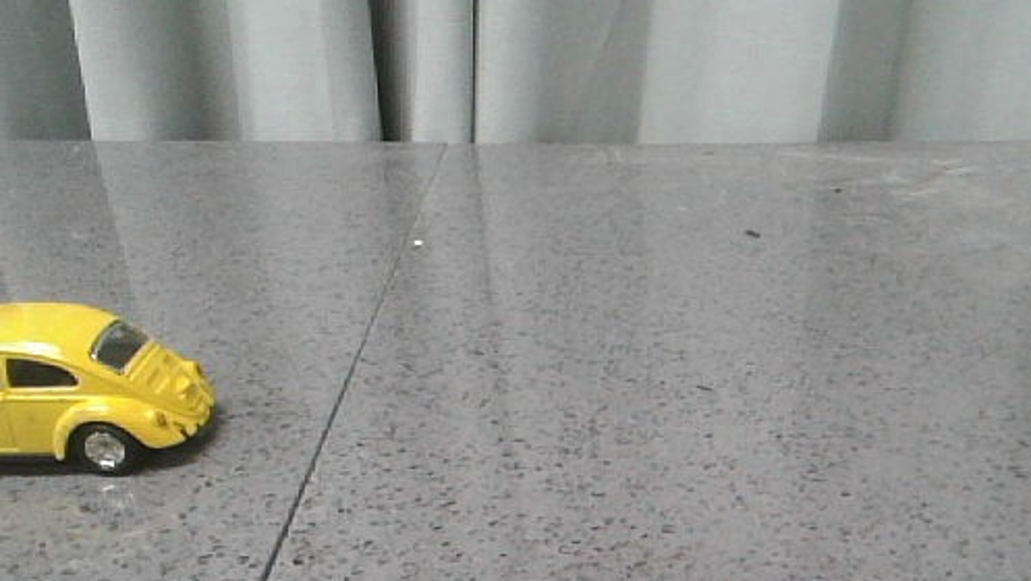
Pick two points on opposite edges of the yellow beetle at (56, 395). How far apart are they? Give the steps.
Physical size ≈ 4.8 cm
Opposite edges: (53, 456), (62, 302)
Size in pixels = √((62 − 53)² + (456 − 302)²) = 154 px
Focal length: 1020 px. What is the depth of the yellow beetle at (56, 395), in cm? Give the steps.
Depth = focal length × physical size / size in pixels = 1020 × 4.8 / 154 = 31.8 cm
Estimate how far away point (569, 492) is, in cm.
29.1
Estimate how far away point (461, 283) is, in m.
0.441
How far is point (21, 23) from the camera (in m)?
0.677
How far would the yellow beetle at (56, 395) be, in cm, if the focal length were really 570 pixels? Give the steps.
Depth = focal length × physical size / size in pixels = 570 × 4.8 / 154 = 17.8 cm
